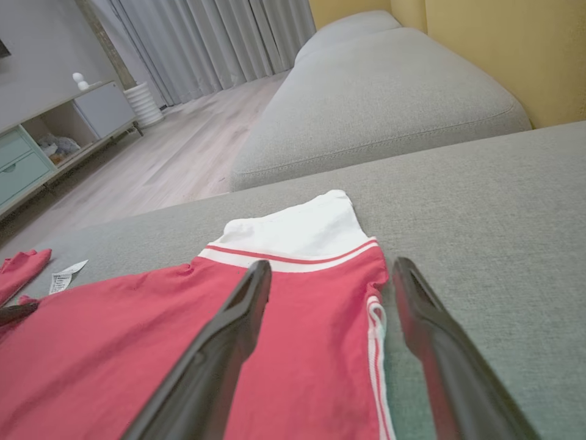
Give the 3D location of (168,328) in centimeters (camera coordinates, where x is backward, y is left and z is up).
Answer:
(-23.3, 9.4, -8.2)

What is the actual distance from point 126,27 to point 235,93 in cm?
145.0

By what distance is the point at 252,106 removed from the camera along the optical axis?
2594 mm

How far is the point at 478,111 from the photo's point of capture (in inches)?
18.53

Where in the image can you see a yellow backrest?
(546, 48)

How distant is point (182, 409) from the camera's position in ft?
0.194

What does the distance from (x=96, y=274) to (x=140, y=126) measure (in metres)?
3.289

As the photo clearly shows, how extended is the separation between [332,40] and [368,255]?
1727 millimetres

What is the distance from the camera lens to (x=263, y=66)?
138.68 inches

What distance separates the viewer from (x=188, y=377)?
6.6 centimetres

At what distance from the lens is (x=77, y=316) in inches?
11.22

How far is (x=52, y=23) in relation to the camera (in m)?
2.715

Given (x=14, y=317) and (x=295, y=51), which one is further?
(x=295, y=51)

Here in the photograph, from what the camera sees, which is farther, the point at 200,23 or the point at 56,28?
the point at 200,23

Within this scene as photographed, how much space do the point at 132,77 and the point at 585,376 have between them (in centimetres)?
385.2

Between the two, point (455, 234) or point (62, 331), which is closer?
point (455, 234)

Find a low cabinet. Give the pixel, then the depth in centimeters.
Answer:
[10, 158], 194.3 centimeters

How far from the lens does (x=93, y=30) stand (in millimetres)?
2946

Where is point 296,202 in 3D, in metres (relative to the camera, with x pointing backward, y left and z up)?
(-0.329, -0.005, 0.018)
